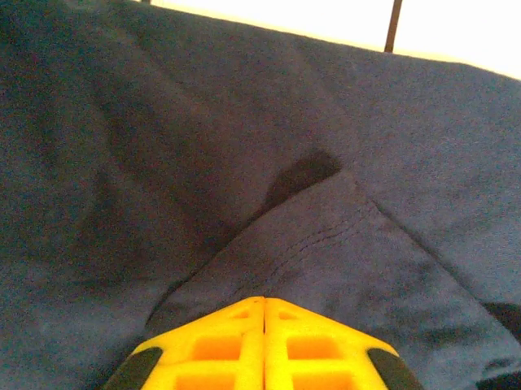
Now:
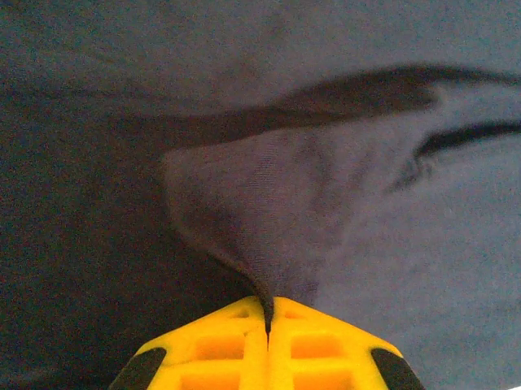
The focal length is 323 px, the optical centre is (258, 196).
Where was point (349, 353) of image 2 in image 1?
on the gripper
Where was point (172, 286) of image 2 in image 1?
out of view
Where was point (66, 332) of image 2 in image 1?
out of view
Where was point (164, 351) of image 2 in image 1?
on the gripper
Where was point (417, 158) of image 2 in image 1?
out of view
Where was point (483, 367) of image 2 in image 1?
out of view
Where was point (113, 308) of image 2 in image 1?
out of view
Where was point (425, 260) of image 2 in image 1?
out of view
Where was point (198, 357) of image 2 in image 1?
on the gripper
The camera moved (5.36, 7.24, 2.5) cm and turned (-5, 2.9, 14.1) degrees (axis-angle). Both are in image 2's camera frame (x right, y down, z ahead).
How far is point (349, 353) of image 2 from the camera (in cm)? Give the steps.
In image 1: it moves with the camera, so can't triangulate
Depth by eye: about 6.2 cm
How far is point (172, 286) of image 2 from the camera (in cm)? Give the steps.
In image 1: out of view, so can't triangulate
Depth by eye: about 11.8 cm
